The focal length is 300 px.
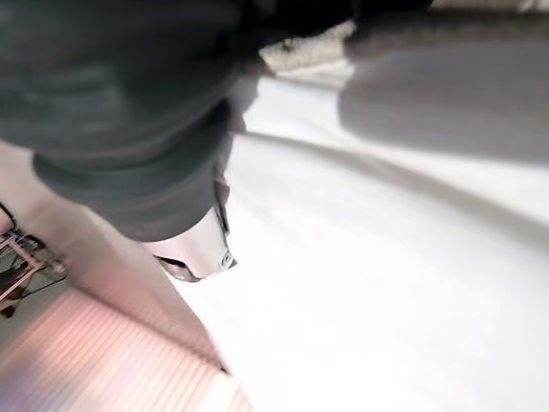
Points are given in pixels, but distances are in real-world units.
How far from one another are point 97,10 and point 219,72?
0.024 metres

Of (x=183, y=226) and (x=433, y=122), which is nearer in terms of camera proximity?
(x=433, y=122)

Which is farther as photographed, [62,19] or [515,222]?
[515,222]

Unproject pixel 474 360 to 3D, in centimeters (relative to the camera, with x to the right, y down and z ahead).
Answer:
(5.7, 4.5, 8.7)

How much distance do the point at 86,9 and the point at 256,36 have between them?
0.037 metres

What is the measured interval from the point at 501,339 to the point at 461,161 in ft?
0.168

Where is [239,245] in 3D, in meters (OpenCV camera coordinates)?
(-0.013, 0.014, 0.108)

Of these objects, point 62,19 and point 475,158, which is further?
point 475,158

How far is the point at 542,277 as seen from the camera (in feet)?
0.226

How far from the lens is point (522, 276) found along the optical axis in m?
0.071

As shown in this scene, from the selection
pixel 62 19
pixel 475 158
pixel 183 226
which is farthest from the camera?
pixel 183 226

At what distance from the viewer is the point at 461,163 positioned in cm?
6.5

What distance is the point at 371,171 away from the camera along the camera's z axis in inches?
2.98

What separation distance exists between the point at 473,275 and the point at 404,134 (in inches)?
1.54

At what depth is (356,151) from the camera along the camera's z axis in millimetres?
75

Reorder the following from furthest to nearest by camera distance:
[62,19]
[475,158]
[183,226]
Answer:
[183,226] > [475,158] > [62,19]

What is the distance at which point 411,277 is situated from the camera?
0.082m

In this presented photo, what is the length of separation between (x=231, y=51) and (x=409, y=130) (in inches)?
1.69

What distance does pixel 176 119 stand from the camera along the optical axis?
0.190ft

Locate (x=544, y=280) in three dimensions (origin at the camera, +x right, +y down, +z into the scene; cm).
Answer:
(6.0, 1.7, 6.9)

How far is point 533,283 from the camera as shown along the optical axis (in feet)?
0.230

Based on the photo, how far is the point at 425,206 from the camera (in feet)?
0.238

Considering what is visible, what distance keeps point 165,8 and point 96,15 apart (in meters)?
0.011
